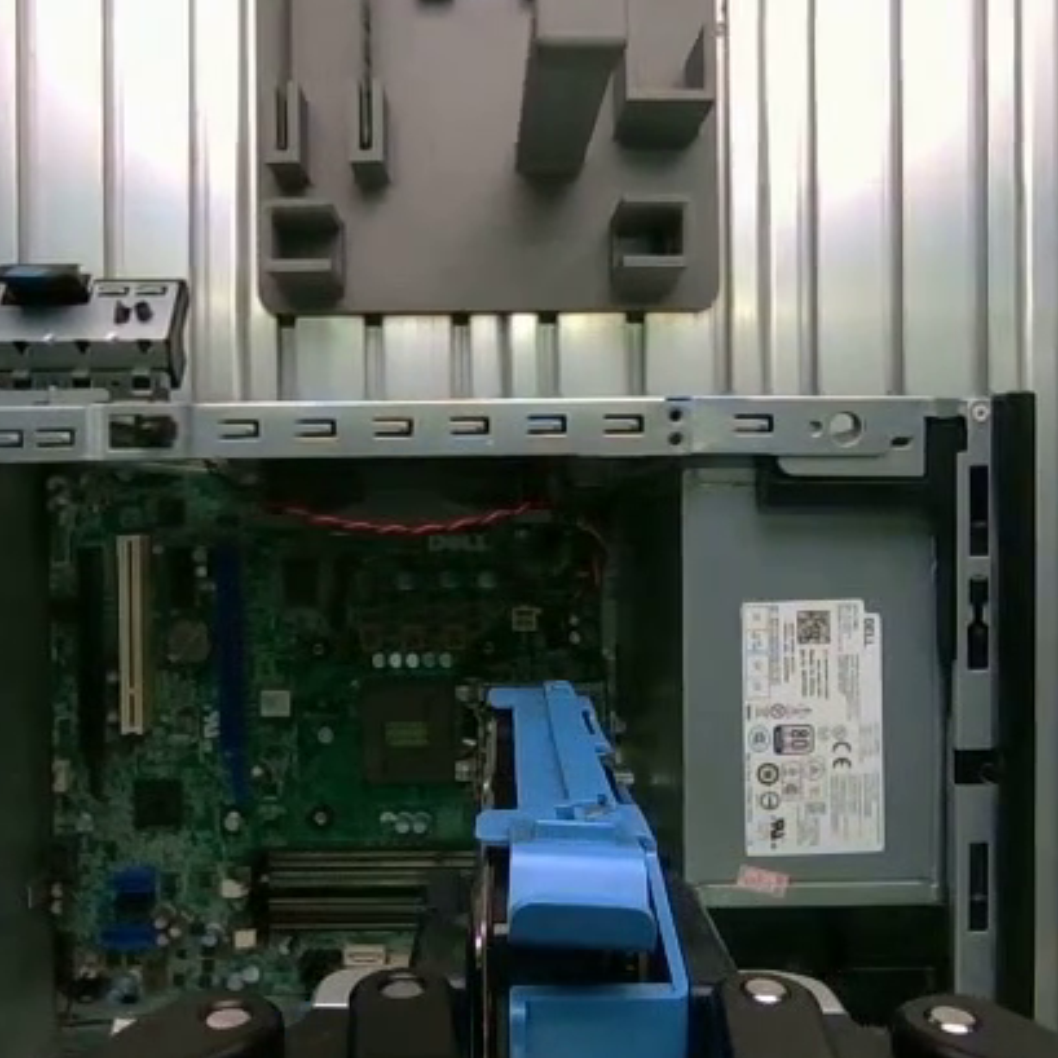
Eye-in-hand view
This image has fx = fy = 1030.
The horizontal direction the disk must move in the image to reach the green motherboard at (x=337, y=723) is left.
Since the disk won't move, the white sticker must go to the left in the image to meet it.
toward the disk, the camera-relative depth direction for the green motherboard at (x=337, y=723): closer
toward the disk, the camera-relative depth direction for the white sticker: closer
